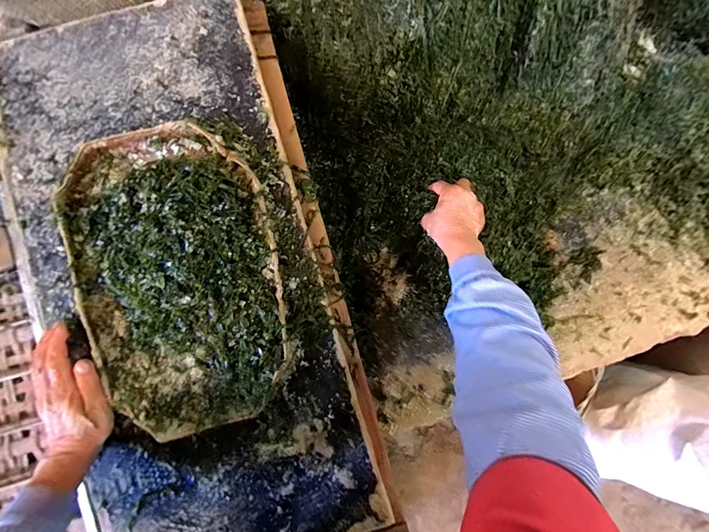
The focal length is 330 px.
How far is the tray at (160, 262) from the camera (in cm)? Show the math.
Edges: (140, 129), (215, 426)
Physical span ≈ 36.3 cm
Span in pixels = sqrt((215 - 140)^2 + (426 - 129)^2) = 306 px
Distance from the camera = focal length * physical span / span in pixels = 330 * 36.3 / 306 = 39.1 cm
